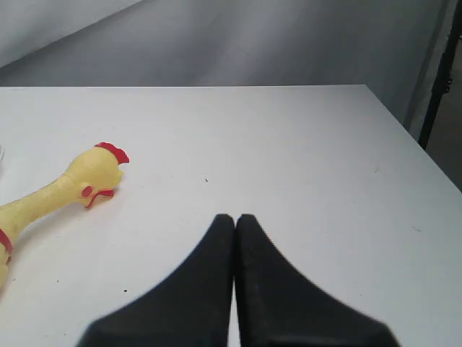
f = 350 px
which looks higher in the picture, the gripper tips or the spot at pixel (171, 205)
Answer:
The spot at pixel (171, 205).
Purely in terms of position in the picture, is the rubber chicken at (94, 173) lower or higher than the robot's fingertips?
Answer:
Higher.
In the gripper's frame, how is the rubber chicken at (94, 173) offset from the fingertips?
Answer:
Left 14.2 cm; down 7.2 cm; forward 24.8 cm.
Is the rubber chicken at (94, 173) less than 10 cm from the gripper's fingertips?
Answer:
Nope.
